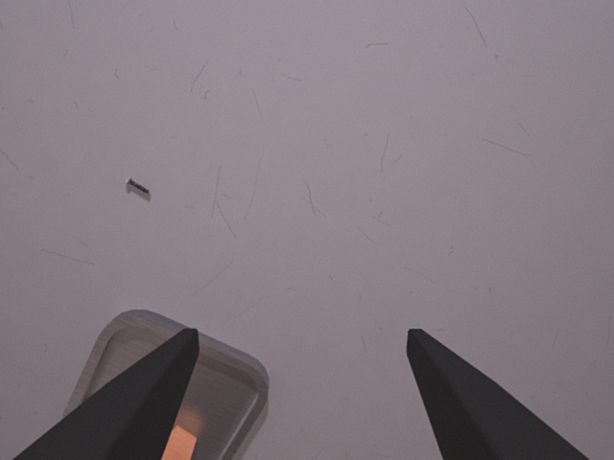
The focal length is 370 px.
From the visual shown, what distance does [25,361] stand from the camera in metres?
0.29

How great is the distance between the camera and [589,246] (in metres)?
0.27

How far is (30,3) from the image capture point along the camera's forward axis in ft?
0.72

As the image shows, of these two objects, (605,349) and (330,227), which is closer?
(330,227)

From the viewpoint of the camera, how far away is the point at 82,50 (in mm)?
227

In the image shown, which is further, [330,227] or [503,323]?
[503,323]

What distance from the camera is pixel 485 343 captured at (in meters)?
0.29

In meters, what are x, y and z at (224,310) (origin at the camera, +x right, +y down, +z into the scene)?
(-0.061, 0.060, 0.278)

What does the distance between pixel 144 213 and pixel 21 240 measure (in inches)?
3.48

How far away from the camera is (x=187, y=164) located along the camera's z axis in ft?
0.81

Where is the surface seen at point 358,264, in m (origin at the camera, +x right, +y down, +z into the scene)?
(0.037, 0.025, 0.271)

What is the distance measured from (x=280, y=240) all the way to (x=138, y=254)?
10.1cm

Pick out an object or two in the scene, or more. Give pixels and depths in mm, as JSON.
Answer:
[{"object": "tray", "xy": [211, 390], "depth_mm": 294}, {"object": "block", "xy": [179, 445], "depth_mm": 290}, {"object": "bolt", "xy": [136, 185], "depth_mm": 248}]

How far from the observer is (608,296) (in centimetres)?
28.5

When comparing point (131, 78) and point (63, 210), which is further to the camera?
point (63, 210)

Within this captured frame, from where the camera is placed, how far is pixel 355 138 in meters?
0.25

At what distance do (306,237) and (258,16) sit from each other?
142 millimetres

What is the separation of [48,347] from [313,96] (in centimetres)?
26.9
